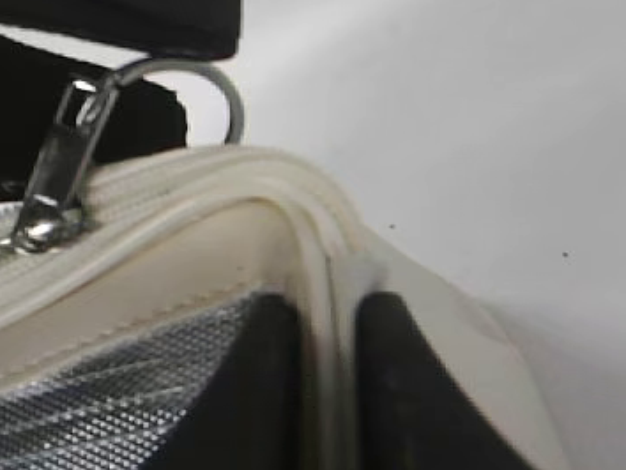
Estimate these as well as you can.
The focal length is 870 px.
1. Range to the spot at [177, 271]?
14.2cm
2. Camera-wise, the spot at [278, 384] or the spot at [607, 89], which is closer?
the spot at [278, 384]
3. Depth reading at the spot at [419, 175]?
21.5cm
